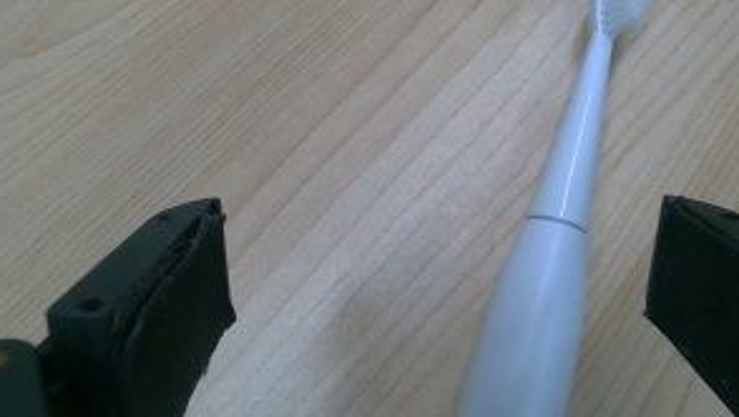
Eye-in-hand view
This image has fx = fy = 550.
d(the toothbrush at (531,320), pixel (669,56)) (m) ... 0.10
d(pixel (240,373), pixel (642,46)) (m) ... 0.16
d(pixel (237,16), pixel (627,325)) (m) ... 0.16
